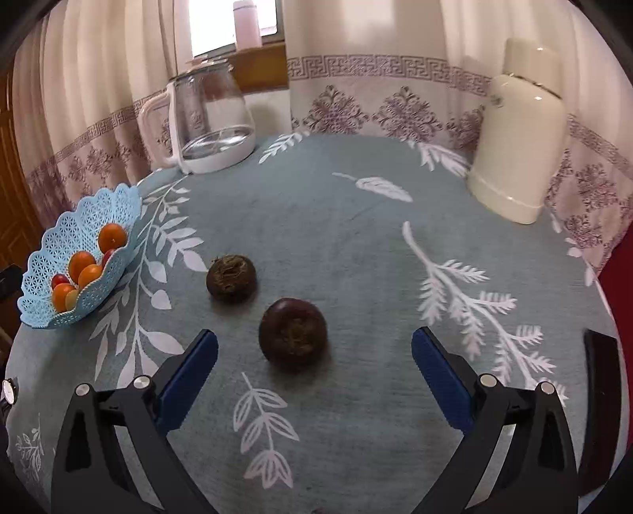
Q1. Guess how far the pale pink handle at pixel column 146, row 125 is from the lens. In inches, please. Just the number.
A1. 10.6

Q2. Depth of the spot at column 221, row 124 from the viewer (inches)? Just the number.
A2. 14.8

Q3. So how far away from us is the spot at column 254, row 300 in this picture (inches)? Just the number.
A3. 7.1

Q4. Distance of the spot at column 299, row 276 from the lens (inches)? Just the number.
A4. 7.6

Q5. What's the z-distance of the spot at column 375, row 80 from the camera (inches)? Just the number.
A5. 15.2

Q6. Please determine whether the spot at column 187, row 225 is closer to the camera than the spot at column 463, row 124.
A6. yes

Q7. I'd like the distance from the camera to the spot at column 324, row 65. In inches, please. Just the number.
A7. 14.7

